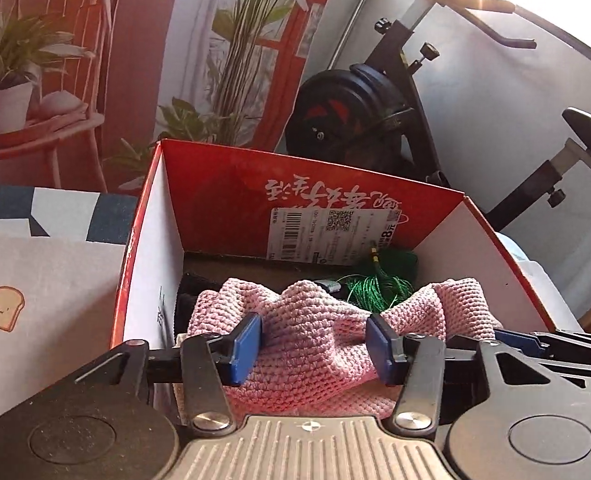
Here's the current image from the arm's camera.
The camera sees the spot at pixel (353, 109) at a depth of 102.8 cm.
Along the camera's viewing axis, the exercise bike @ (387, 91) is 92.9 cm out.
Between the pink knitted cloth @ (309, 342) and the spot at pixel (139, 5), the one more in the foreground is the pink knitted cloth @ (309, 342).
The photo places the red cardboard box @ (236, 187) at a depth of 28.2 cm.
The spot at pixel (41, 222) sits 30.5 cm from the camera.
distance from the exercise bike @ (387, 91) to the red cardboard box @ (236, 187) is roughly 82.7 cm
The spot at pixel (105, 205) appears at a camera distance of 36.1 cm.
